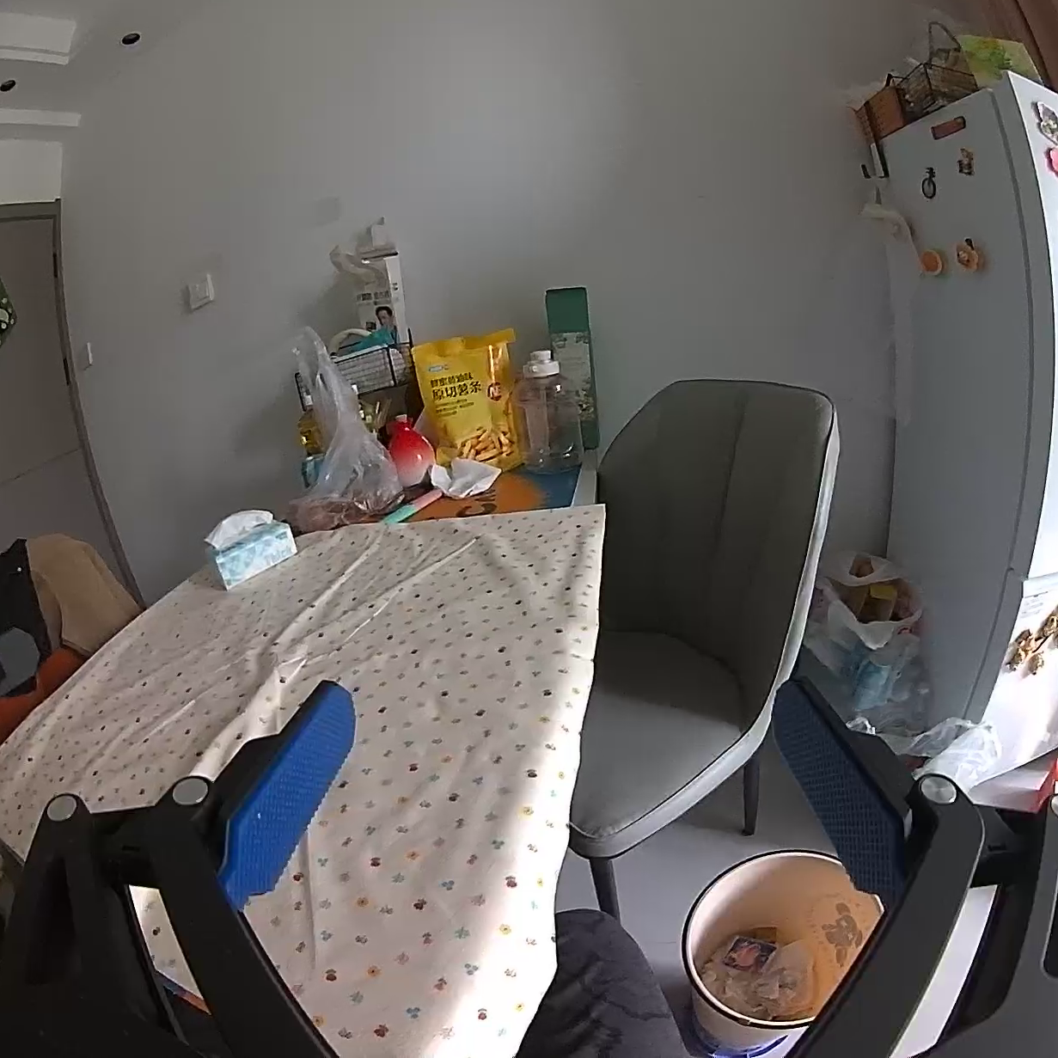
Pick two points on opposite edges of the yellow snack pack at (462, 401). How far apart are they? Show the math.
Physical size ~ 17.1 cm
Edge pixels: (425, 404), (511, 399)
Size in pixels = sqrt((511 - 425)**2 + (404 - 399)**2) = 86 px
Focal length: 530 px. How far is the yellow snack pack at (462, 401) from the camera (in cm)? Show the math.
Depth = focal length * physical size / size in pixels = 530 * 17.1 / 86 = 105.4 cm
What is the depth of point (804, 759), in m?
0.092
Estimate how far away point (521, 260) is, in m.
1.081
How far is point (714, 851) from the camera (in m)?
0.928
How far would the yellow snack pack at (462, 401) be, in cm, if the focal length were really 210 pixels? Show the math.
Depth = focal length * physical size / size in pixels = 210 * 17.1 / 86 = 41.8 cm
